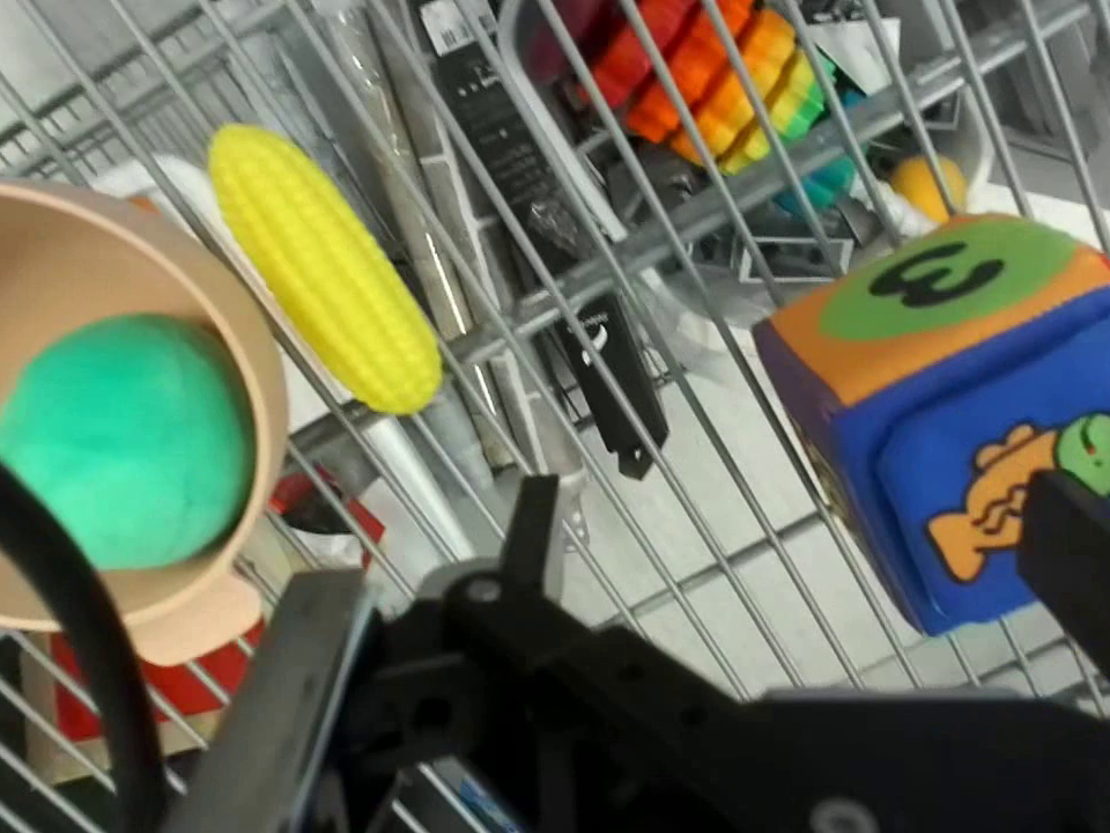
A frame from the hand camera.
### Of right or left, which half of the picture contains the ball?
left

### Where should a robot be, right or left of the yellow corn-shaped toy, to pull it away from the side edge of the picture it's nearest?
right

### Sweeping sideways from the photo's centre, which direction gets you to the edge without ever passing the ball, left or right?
right

